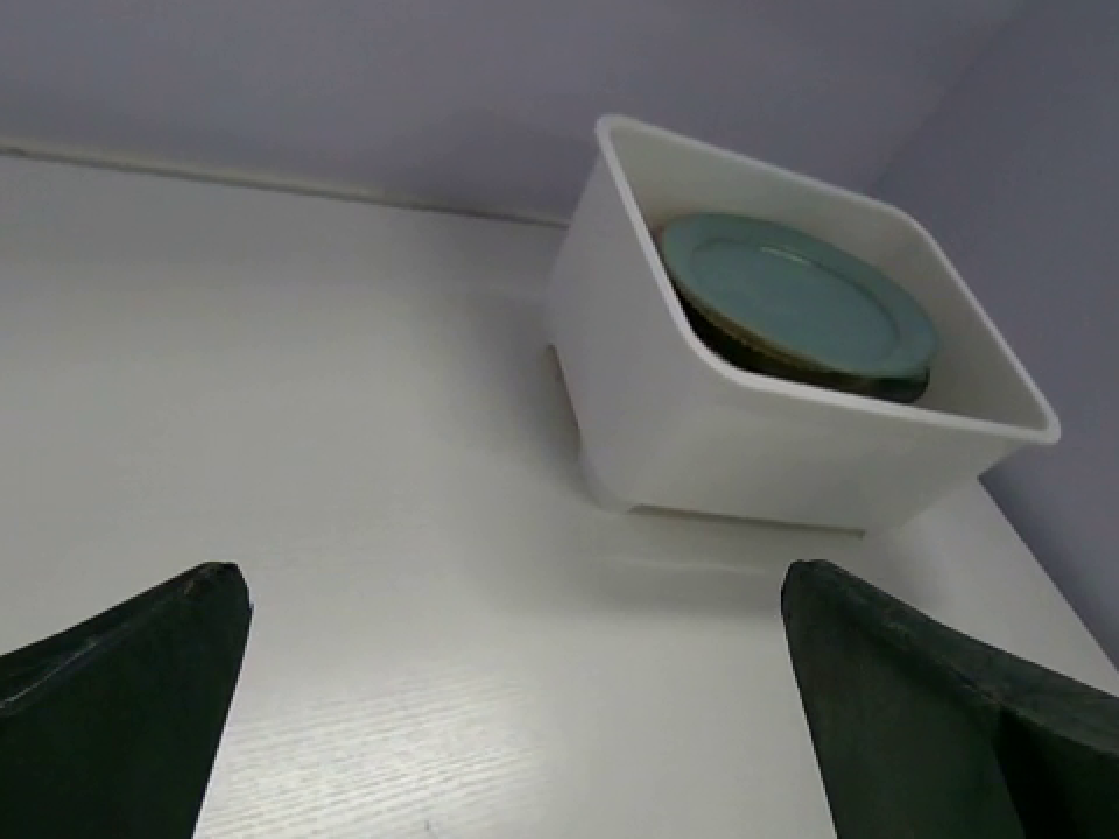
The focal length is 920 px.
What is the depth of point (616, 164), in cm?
61.6
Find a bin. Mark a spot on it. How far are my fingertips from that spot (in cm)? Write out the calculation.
Where the fingertips would meet: pixel (511, 578), depth ≈ 14.9 cm
Bin: pixel (728, 432), depth ≈ 56.1 cm
Ahead = object depth - fingertip depth = 56.1 - 14.9 = 41.2 cm
Right of the fingertips ≈ 11.7 cm
Down from the fingertips ≈ -4.5 cm
Distance = √(ahead² + right² + down²) = √(41.2² + 11.7² + (-4.5)²) = 43.1 cm
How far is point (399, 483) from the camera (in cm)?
58.2
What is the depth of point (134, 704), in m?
0.110
